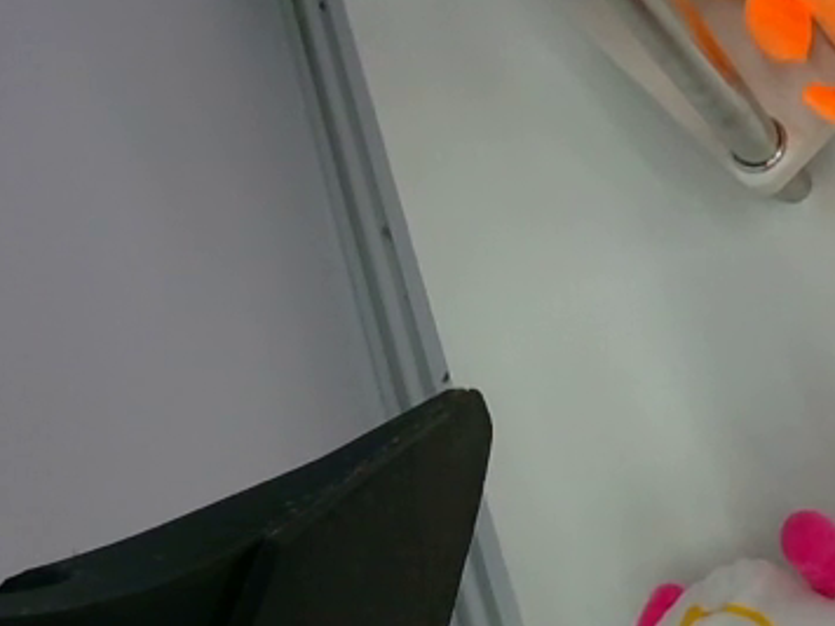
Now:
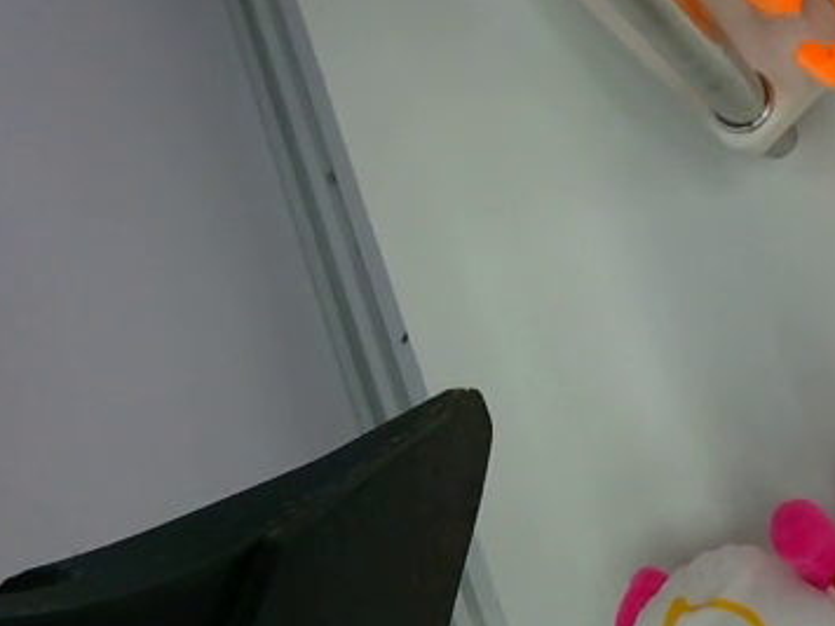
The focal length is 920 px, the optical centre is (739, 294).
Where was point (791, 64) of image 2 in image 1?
[800, 106]
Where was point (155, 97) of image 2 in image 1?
[234, 155]
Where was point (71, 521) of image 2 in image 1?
[135, 518]
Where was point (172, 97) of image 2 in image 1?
[248, 156]
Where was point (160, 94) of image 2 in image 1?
[238, 154]
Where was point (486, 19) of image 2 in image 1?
[531, 86]
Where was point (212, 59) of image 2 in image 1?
[285, 127]
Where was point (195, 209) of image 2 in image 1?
[262, 255]
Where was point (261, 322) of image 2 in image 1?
[315, 360]
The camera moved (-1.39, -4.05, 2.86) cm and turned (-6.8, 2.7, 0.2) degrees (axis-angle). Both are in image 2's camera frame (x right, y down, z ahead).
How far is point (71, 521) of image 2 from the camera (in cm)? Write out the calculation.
Same point in image 1: (135, 518)
Lens distortion: too large to triangulate
Estimated depth ≈ 38.0 cm
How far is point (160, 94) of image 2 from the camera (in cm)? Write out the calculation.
Same point in image 1: (238, 154)
Lens distortion: small
With the camera's turn undone = (238, 154) rotated by (6.8, -2.7, -0.2) degrees = (165, 36)
Shift in y = 36 − 94 = -58 px
Pixels from centre = 36 − 294 = -258 px
Depth = (focal length × move down − pixels from centre × move ahead) / shift = (920 × (-4.05) − (-258) × 2.86) / (-58) = (-3726 − (-737.88)) / (-58) = -2988.12 / (-58) = 51.5 cm
